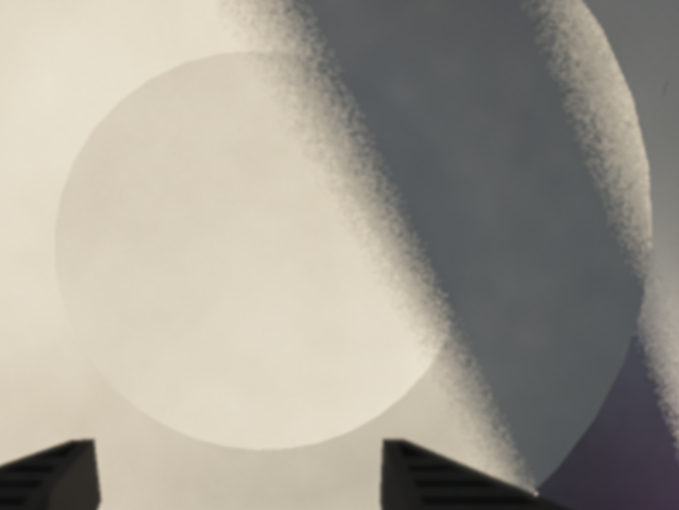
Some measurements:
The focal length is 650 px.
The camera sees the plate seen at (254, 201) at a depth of 0.218 m.
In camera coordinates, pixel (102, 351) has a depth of 0.227 m.
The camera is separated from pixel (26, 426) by 0.221 m.
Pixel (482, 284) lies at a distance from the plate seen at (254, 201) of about 0.083 m.
